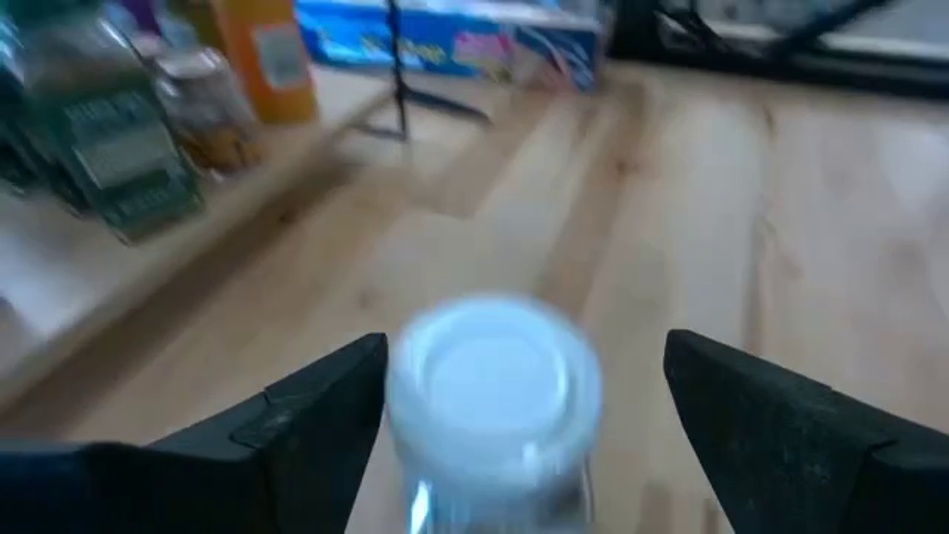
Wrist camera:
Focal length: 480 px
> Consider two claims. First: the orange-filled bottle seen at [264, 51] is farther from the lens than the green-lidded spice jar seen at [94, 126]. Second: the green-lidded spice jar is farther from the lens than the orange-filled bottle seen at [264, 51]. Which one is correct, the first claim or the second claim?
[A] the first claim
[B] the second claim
A
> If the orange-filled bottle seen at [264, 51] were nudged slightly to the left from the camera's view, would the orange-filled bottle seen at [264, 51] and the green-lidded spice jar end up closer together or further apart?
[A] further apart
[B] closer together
B
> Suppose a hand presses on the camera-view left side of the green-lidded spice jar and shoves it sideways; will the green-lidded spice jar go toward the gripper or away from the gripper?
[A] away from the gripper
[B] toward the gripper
B
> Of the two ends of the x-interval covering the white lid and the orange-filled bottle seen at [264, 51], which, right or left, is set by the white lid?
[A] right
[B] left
A
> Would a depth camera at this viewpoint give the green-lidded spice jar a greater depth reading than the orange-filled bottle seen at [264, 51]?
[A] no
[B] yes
A
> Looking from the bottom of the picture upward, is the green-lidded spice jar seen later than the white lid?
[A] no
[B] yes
B
